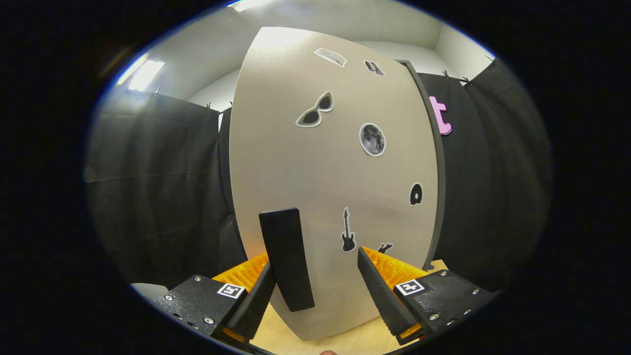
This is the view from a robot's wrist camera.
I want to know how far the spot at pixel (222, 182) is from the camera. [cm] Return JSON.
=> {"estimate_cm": 102.1}
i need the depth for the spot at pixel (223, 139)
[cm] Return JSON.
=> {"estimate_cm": 103.9}
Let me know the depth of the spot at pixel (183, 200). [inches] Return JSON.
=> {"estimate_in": 29.0}
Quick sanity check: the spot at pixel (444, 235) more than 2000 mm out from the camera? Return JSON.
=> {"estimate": false}
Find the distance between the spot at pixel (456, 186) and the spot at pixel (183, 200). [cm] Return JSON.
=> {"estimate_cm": 162.4}
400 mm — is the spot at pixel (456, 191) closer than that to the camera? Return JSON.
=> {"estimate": false}
